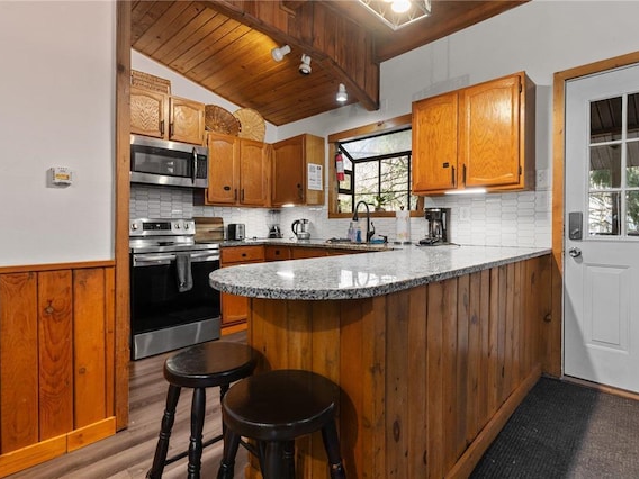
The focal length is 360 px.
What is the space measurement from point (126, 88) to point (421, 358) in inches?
75.4

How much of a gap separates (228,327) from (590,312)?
3.06 meters

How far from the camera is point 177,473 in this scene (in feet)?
5.12

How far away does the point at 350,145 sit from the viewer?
428 cm

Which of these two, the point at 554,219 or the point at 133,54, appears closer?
the point at 554,219

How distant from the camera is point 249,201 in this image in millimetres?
4268

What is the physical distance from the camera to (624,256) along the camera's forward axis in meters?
2.22

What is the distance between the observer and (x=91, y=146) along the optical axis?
179 cm

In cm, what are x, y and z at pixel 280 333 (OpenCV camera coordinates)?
(-13, 32, 123)

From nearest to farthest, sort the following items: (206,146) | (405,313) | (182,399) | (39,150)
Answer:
(405,313), (39,150), (182,399), (206,146)

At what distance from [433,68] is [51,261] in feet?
10.5

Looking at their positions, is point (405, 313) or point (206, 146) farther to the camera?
point (206, 146)

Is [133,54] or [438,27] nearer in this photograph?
[438,27]

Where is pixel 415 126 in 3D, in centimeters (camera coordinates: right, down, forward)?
(81, -95, 296)

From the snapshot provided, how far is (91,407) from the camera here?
5.92ft

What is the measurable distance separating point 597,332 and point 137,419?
9.58 ft

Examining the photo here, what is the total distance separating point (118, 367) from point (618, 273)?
303cm

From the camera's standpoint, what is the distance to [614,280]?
226cm

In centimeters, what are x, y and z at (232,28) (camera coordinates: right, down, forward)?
(-81, -197, 335)

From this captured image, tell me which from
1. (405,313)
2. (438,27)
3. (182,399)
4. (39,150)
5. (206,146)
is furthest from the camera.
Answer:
(206,146)

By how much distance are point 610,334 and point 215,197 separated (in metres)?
3.63

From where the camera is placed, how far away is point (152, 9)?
3.25 meters

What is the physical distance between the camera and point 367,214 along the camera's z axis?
3716 mm
